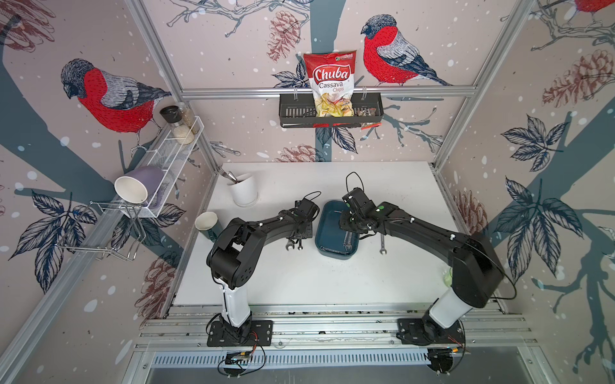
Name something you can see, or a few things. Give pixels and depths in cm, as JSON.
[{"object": "red Chuba cassava chips bag", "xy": [331, 75], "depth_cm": 81.6}, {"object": "black lidded spice jar", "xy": [172, 113], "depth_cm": 79.8}, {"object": "white lidded spice jar", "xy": [183, 134], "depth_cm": 84.3}]
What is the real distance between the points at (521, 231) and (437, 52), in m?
0.696
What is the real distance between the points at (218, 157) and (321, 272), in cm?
80.5
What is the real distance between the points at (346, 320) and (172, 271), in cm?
68.7
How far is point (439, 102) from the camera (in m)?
1.029
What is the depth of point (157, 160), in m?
0.785
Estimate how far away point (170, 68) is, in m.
0.863
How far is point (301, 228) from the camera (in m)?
0.736
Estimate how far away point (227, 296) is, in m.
0.553
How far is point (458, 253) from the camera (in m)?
0.458
